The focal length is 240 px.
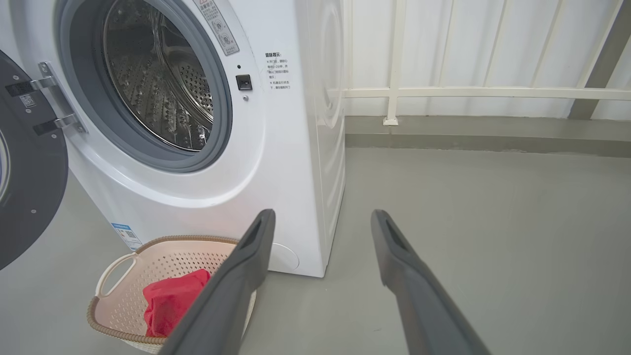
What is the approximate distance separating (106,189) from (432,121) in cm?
117.8

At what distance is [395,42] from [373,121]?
1.058 feet

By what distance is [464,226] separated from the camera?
63.0 cm

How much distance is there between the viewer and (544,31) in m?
0.830

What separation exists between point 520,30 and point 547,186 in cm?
57.8

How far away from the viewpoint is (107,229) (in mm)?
756

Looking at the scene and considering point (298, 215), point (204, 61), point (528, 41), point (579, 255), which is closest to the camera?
point (204, 61)

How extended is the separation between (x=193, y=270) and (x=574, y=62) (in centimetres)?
145.1

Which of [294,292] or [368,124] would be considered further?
[368,124]

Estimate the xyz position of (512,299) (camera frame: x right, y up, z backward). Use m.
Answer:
(0.381, -0.238, -0.450)

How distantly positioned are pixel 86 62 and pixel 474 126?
4.021ft

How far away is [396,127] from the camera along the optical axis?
104.9 cm

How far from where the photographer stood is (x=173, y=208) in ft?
1.612

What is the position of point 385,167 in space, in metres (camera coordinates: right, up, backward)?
(0.265, 0.032, -0.911)

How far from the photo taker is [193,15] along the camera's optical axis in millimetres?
299

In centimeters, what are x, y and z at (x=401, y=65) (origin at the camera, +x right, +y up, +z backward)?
(35.4, 45.5, -98.5)

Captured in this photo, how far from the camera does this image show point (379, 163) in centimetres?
93.9

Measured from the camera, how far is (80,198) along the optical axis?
36.39 inches

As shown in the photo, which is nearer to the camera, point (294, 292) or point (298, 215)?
point (298, 215)

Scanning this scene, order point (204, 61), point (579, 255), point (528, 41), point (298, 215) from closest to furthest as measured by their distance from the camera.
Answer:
point (204, 61) < point (298, 215) < point (579, 255) < point (528, 41)

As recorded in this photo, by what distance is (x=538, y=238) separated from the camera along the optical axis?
568 mm

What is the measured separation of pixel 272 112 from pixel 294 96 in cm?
3.9

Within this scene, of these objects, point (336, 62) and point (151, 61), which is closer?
point (336, 62)
